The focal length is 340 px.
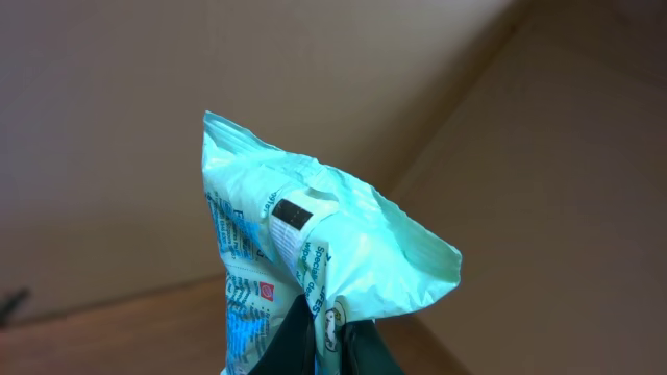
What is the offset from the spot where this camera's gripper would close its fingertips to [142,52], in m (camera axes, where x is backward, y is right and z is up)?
(-0.126, -0.124, 0.123)

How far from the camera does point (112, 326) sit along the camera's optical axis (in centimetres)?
36.9

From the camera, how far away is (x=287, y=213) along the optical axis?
0.286 feet

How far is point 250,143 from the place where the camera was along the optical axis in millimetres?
108

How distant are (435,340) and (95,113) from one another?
0.77 meters

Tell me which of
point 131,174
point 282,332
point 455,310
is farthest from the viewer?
point 455,310

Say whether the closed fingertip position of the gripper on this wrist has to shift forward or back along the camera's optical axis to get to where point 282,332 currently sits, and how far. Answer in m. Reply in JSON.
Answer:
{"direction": "back", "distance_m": 0.025}

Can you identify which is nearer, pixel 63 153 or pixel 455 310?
pixel 63 153

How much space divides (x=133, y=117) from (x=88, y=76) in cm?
4.3

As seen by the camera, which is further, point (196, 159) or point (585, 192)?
point (585, 192)

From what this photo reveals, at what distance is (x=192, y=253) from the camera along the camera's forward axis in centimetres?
42.3

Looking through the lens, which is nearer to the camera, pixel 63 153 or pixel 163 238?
pixel 63 153

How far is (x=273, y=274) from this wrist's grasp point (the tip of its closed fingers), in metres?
0.02

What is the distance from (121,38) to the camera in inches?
8.13

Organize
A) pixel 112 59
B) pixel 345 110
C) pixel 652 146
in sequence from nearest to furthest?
pixel 112 59
pixel 345 110
pixel 652 146

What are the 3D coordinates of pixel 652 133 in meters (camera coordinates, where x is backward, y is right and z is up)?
(-0.573, 0.552, 0.090)

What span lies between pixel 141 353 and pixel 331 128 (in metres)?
0.34

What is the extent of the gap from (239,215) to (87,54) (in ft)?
0.59

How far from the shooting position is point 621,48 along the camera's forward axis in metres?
0.60

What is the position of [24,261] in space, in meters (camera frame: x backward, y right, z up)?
(-0.269, -0.245, -0.061)

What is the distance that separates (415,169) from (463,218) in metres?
0.15

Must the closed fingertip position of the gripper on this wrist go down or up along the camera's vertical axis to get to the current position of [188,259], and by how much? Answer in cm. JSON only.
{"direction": "down", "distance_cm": 5.8}

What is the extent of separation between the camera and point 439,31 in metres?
0.47

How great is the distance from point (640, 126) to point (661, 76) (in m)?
0.09

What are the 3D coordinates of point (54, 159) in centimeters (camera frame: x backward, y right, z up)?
(-22.8, -18.8, 1.8)

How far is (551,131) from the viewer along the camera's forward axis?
65.3 centimetres

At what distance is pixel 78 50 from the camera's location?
0.20m
